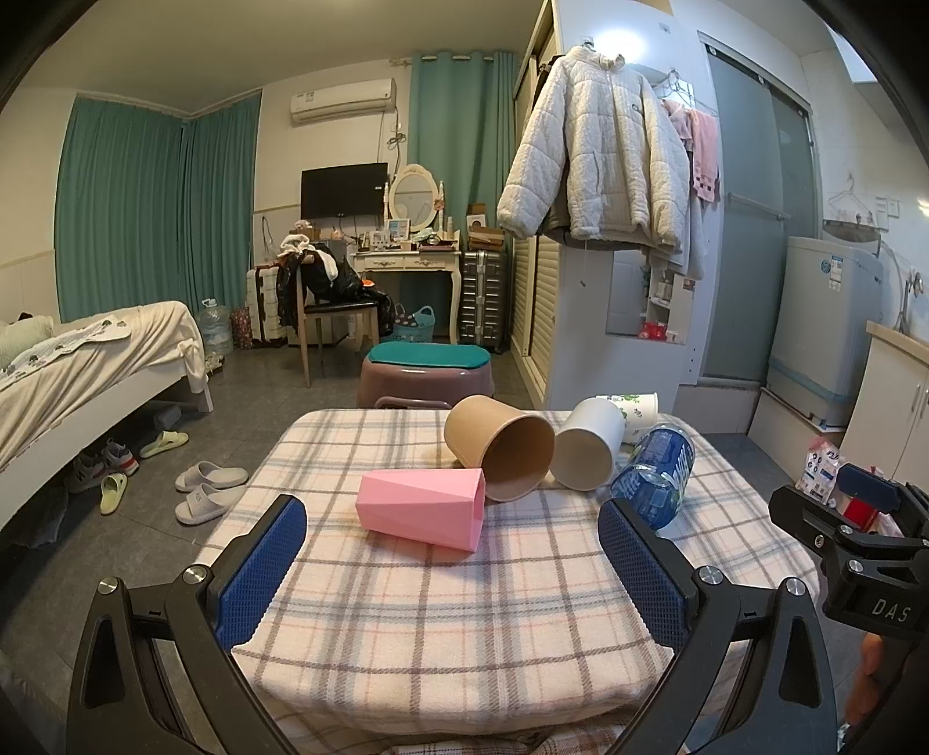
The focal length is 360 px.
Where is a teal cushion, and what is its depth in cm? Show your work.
Location: (431, 356)
Endpoints: (369, 352), (489, 358)
Apparent size = √((489 − 369)² + (358 − 352)²) = 120 px
Actual size ≈ 30.9 cm
Depth = focal length × actual size ÷ apparent size = 360 × 30.9 ÷ 120 = 92.7 cm
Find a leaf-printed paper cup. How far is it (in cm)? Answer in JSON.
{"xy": [636, 410], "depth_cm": 39.3}
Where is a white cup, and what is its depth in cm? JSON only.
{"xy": [588, 445], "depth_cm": 32.3}
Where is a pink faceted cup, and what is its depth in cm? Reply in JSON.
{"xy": [424, 507], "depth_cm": 25.2}
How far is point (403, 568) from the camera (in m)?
0.253
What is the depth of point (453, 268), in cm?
224.9
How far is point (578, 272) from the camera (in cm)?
116.5
